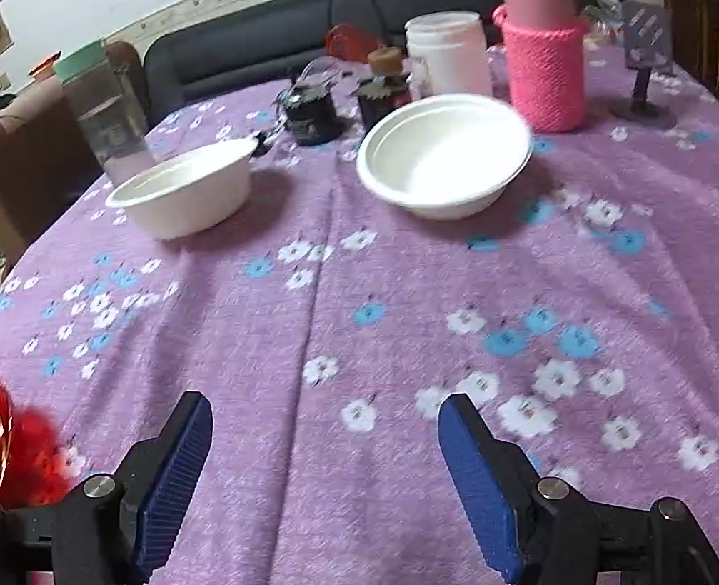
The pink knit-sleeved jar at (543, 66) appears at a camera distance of 33.2 cm.
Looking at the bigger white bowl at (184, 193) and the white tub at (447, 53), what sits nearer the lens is the bigger white bowl.
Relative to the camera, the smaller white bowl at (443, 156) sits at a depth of 35.1 cm.
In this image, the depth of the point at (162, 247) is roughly 38.4 cm.
